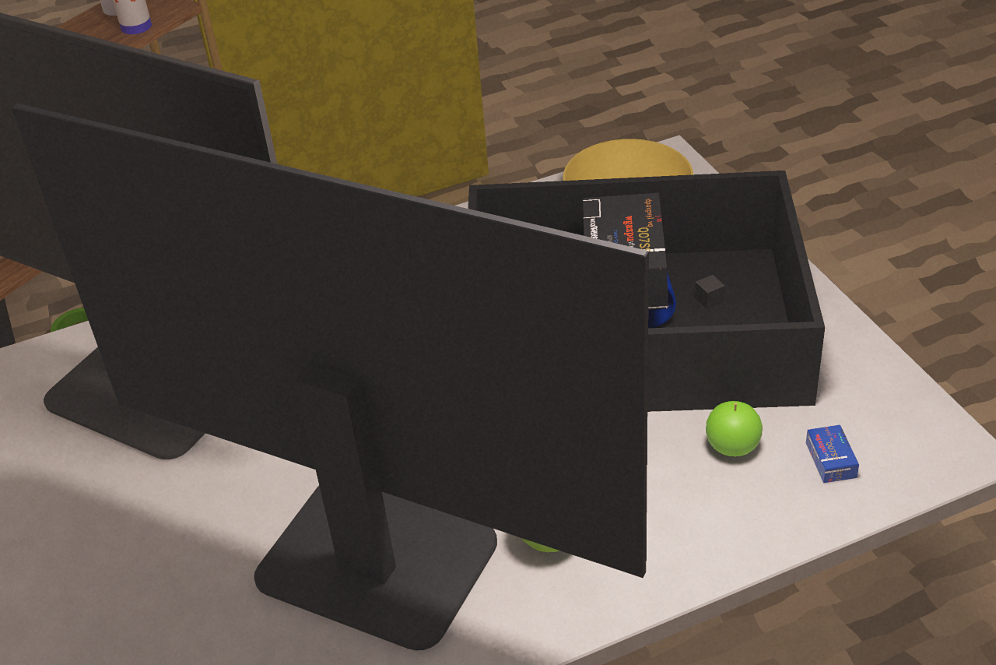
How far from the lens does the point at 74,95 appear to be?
131.9 centimetres

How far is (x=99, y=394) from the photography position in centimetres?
161.0

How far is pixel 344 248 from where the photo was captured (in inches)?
43.31

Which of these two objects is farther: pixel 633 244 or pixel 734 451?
pixel 633 244

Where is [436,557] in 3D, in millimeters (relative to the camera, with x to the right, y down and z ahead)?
(-64, 235, 1385)

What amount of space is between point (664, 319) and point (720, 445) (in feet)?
0.759

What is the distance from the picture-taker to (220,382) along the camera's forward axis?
1.310 m

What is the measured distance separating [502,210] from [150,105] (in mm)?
559

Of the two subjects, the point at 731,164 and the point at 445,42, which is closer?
the point at 445,42

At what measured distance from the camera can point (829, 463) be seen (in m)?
1.427

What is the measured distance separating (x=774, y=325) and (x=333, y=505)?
0.520 m

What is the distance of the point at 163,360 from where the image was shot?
4.365 feet

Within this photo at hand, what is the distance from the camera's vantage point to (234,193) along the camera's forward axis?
111.8 centimetres

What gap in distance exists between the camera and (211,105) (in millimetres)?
1220

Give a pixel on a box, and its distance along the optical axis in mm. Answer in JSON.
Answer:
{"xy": [832, 453], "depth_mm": 1438}

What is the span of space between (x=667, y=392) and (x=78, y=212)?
0.672m

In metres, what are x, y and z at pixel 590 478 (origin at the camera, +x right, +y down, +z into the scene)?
(0.080, 0.126, 1.147)

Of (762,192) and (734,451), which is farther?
(762,192)
